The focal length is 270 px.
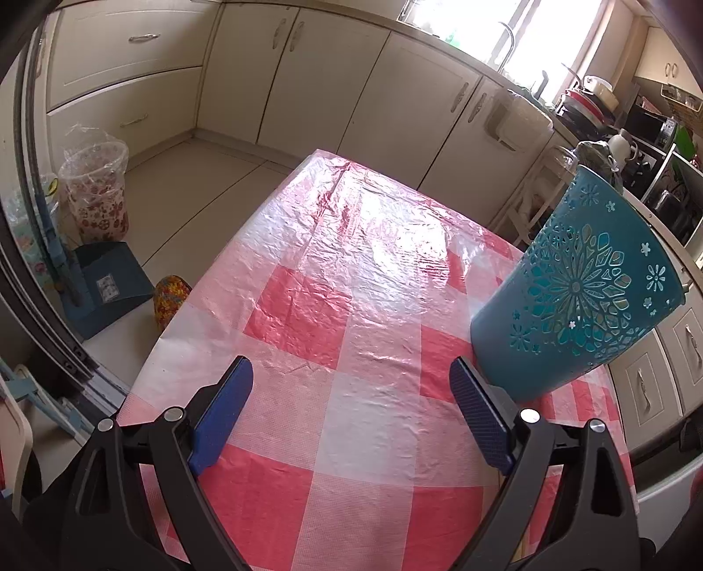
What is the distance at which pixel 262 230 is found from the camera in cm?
18.1

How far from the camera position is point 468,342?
0.197 metres

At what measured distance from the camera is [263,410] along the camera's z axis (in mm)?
112

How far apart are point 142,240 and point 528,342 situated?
2.902 feet

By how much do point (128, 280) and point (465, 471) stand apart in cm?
74.5

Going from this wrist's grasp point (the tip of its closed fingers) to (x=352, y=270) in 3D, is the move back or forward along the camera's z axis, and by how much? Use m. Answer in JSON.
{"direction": "forward", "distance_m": 0.066}

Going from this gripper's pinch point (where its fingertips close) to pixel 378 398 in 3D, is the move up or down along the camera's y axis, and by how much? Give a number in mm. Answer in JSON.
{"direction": "down", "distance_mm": 27}

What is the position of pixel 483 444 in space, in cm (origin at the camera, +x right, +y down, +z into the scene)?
(4.6, 5.4, 7.3)

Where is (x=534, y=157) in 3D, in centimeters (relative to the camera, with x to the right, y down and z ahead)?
(74.8, -51.4, 81.1)

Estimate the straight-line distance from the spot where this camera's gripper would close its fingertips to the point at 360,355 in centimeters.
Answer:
2.5

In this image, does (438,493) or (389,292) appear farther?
(389,292)

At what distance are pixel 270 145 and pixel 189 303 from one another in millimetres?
1149

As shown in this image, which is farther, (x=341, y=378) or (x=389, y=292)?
(x=389, y=292)

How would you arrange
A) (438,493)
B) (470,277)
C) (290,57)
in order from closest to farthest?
(438,493), (470,277), (290,57)

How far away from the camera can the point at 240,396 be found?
0.324 ft

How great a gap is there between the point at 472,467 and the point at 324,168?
0.989 ft

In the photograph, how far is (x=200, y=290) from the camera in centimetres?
13.3

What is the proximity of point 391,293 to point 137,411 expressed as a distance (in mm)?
177

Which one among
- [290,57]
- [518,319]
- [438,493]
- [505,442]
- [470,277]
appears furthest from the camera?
[290,57]

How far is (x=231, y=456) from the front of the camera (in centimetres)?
9.2

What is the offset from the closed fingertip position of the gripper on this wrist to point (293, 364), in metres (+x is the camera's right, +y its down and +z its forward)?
(-0.029, 0.006, 0.004)

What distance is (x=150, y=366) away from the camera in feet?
0.318

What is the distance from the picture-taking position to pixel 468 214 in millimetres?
1078

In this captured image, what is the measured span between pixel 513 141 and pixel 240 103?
3.636ft

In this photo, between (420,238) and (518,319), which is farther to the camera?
(420,238)

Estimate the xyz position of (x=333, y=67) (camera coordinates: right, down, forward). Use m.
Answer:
(-0.059, -0.817, 0.769)

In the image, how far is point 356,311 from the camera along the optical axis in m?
0.174
